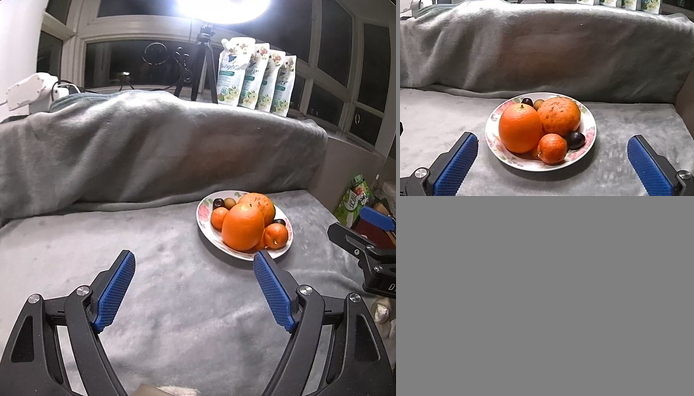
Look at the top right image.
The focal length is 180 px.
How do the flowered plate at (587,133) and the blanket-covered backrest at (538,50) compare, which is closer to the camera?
flowered plate
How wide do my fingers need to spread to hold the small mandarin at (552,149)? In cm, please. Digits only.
3.9
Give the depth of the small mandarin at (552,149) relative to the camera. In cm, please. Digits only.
21.4
